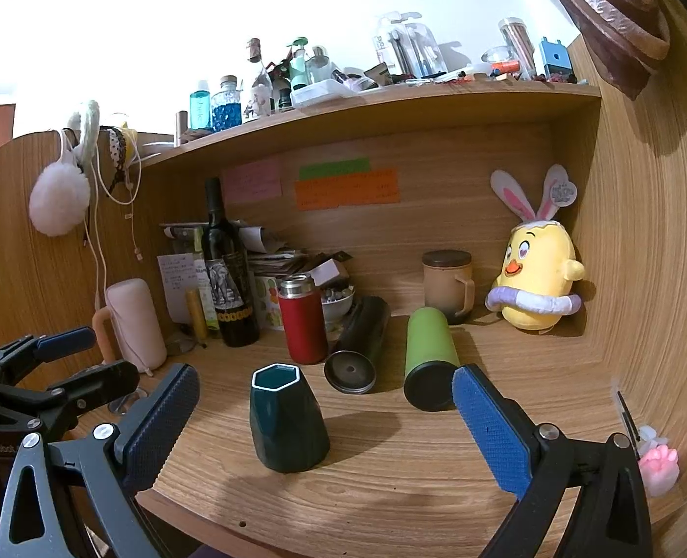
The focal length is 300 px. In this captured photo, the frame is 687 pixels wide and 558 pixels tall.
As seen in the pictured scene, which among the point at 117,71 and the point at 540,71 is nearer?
the point at 540,71

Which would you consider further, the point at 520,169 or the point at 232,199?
the point at 232,199

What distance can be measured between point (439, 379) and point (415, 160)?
15.68 inches

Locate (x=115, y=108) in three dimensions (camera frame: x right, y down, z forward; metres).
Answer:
(-0.783, -0.604, 0.702)

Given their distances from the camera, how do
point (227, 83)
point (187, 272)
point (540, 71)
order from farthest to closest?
point (187, 272) → point (227, 83) → point (540, 71)

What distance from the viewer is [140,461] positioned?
2.27 inches

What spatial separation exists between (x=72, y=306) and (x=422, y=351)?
527mm

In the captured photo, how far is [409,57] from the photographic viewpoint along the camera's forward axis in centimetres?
42.6

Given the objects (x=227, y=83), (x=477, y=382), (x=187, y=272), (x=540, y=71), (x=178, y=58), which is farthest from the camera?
(x=178, y=58)

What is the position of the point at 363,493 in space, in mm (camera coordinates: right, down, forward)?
(19, 180, 208)

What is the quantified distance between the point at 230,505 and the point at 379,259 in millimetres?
496

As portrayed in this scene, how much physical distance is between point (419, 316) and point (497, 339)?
0.145 m

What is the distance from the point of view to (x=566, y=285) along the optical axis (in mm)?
360

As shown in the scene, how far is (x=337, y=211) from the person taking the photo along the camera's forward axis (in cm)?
59.1

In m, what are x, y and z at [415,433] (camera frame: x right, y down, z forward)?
(0.075, 0.156, 0.273)

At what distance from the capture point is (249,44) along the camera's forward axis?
0.366m

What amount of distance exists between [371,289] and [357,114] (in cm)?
35.4

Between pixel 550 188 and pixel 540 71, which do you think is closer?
pixel 540 71

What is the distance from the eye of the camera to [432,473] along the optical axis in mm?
218

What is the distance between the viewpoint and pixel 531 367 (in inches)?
13.34

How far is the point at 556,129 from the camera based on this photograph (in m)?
0.394

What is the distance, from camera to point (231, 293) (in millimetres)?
479

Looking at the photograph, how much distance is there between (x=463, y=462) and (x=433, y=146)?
0.499 meters
